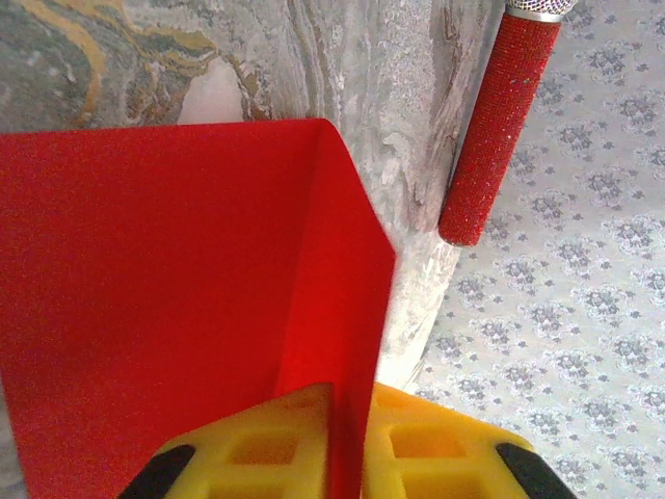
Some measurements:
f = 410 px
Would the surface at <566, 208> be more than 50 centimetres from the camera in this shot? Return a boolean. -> true
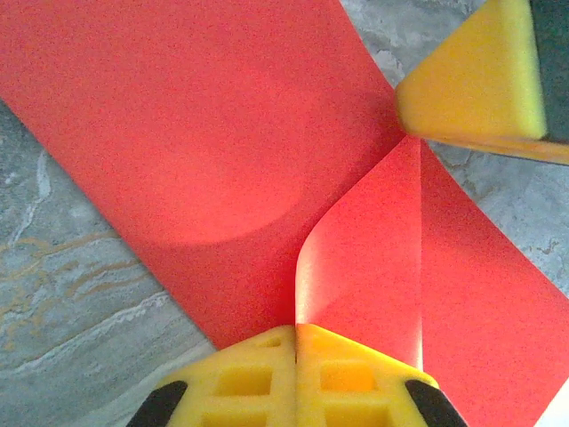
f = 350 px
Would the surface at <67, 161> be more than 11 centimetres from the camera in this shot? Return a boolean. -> false
